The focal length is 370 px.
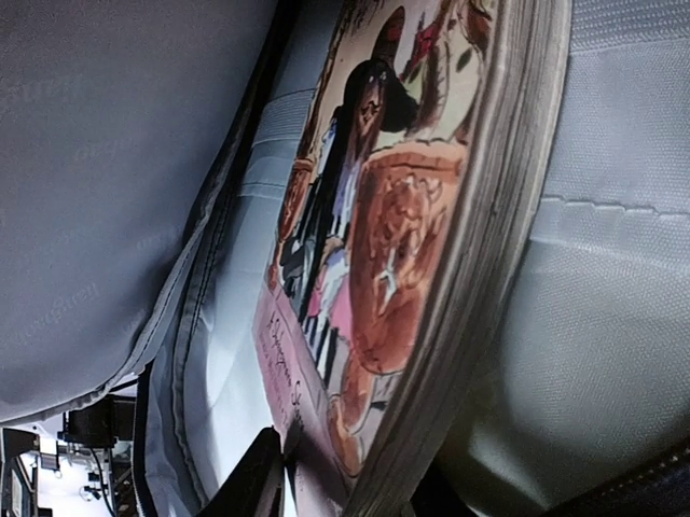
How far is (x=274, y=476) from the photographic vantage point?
79 millimetres

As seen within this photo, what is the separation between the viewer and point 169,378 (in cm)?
21.2

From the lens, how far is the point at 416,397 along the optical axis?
0.187ft

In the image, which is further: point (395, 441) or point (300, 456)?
point (300, 456)

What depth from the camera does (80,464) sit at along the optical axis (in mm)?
2477

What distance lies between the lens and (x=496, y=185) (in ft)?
0.172

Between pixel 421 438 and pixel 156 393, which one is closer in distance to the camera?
pixel 421 438

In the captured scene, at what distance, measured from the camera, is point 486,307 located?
0.056 m

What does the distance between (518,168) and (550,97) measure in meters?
0.015

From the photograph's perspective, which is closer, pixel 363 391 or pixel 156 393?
pixel 363 391

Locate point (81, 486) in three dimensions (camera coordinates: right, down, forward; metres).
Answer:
(-2.372, 2.126, 2.434)

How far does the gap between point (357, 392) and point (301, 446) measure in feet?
0.093

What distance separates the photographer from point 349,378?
72 mm

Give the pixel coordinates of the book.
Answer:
[410,215]

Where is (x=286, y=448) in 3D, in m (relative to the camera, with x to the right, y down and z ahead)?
(-0.013, 0.051, 0.091)

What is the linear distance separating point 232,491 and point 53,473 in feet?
12.862

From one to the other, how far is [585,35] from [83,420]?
0.593 meters

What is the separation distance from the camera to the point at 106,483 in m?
2.486
